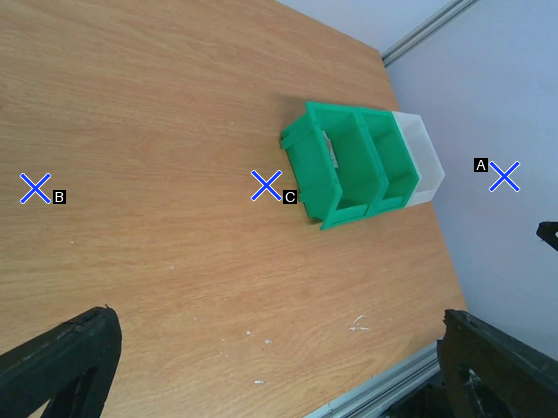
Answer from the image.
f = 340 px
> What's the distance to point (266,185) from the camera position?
Estimated at 49 centimeters.
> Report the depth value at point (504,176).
Looks like 72 centimeters.
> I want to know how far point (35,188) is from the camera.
Approximately 31 centimeters.
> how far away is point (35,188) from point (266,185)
roughly 28 centimeters
